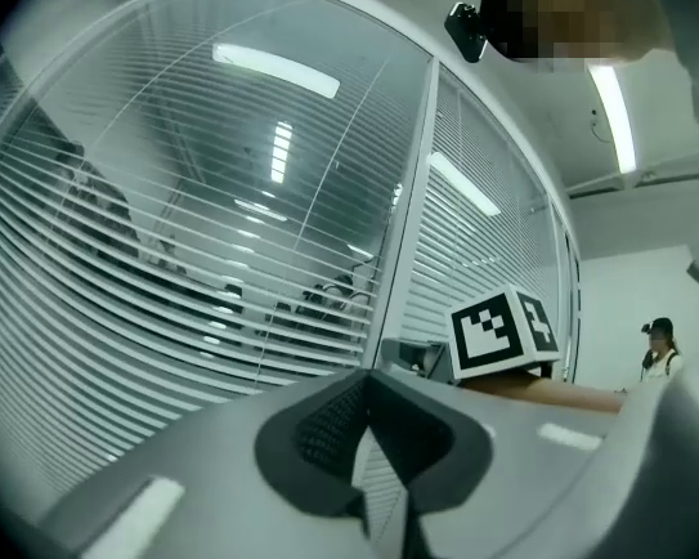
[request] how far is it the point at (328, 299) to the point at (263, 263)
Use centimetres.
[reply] 11.0 centimeters
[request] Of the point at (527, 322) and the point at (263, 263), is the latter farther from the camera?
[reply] yep
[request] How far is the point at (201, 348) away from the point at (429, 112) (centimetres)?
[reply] 71.6 centimeters
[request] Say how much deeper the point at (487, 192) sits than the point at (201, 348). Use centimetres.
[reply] 28.9 centimeters
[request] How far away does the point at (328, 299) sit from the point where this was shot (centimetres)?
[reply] 30.0 centimeters
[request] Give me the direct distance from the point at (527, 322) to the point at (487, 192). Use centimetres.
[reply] 61.1 centimeters
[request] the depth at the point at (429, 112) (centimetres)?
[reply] 40.9 centimeters
